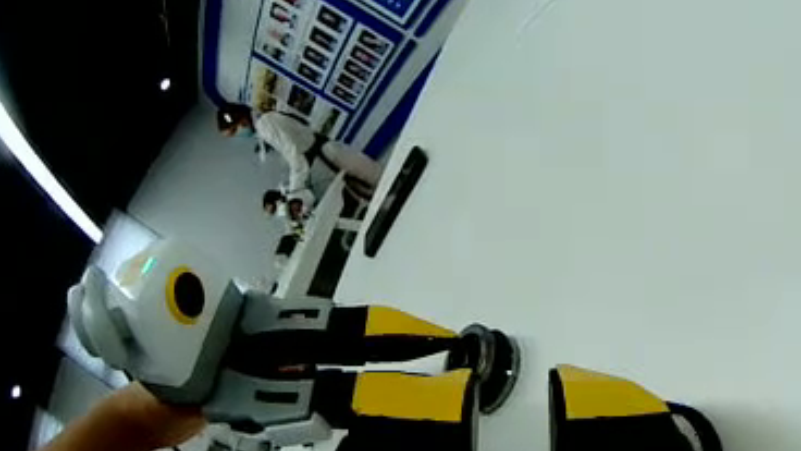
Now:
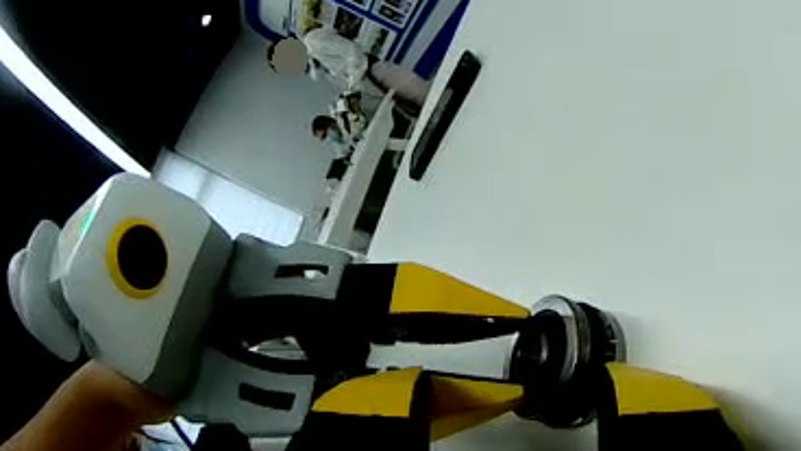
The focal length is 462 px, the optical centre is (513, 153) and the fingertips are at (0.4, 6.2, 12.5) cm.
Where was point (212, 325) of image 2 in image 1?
[229, 352]
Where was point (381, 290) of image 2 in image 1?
[358, 324]
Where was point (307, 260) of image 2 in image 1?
[301, 306]
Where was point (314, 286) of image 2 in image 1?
[309, 322]
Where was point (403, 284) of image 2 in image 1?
[373, 319]
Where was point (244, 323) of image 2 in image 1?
[253, 352]
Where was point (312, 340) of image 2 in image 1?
[310, 362]
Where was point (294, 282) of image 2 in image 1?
[293, 320]
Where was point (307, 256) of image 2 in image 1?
[300, 304]
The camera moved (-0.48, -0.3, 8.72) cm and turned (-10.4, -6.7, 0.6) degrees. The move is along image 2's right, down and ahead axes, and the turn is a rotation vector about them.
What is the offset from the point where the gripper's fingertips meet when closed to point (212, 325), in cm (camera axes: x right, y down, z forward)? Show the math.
In image 1: (229, 352)
Lens distortion: significant, but it mostly cancels in the depth
Without the rotation = (229, 352) rotated by (10.4, 6.7, -0.6) degrees = (313, 253)
Shift in x = 313 - 212 = 101 px
Pixels from centre = 313 - 513 = -200 px
Depth = (focal length · move right - pixels from centre · move ahead) / shift = (462 · (-0.48) - (-200) · 8.72) / 101 = (-221.76 - (-1744)) / 101 = 1522.24 / 101 = 15.1 cm
Right of the camera ≈ -12.5 cm
Down from the camera ≈ 7.1 cm
Offset = (right, down, depth) - fingertips = (-12.5, 7.1, 15.1) - (0.4, 6.2, 12.5) = (-12.9, 0.9, 2.6) cm
Would closing now pinch that exact spot? no
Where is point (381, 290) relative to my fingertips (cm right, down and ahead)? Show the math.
In image 1: (358, 324)
Lens distortion: too large to triangulate
Depth by eye ≈ 15.0 cm
Right of the camera ≈ -4.6 cm
Down from the camera ≈ 4.8 cm
Offset = (right, down, depth) - fingertips = (-4.6, 4.8, 15.0) - (0.4, 6.2, 12.5) = (-5.0, -1.4, 2.5) cm
Would closing now pinch that exact spot? no
